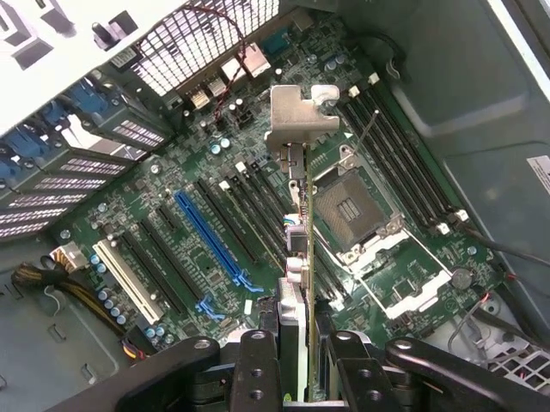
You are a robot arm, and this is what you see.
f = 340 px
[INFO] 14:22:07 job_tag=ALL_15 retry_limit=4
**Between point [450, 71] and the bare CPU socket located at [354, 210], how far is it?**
Approx. 5.2 inches

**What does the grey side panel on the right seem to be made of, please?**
It seems to be made of painted metal.

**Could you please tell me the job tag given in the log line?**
ALL_15

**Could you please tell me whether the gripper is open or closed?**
Closed on something thin

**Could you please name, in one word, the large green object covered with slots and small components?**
Motherboard

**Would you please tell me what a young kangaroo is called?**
A young kangaroo is called a joey.

